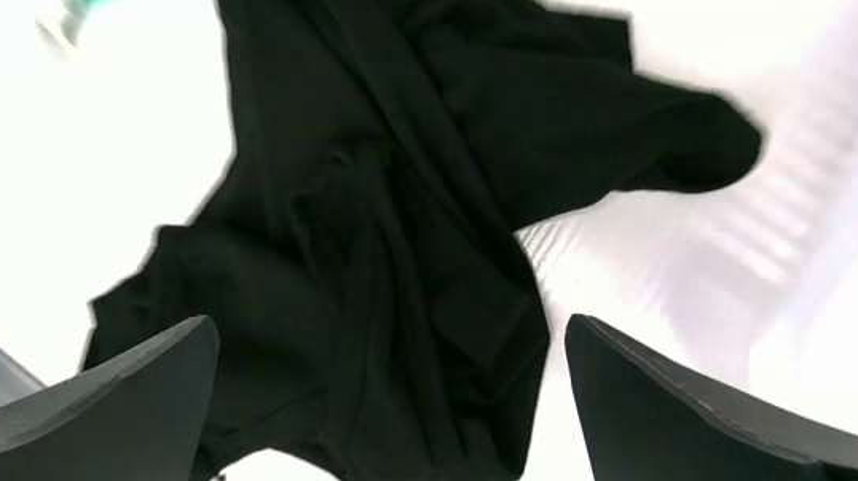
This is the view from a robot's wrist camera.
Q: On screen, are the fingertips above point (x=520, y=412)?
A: Yes.
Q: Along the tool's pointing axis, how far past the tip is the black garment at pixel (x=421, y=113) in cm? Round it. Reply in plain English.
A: In the gripper's forward direction, the gap from the tips to the black garment at pixel (x=421, y=113) measures 13 centimeters.
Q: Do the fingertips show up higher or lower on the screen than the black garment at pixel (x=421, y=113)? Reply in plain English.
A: In the shot, the fingertips appear lower than the black garment at pixel (x=421, y=113).
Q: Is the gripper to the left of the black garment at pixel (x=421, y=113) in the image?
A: yes
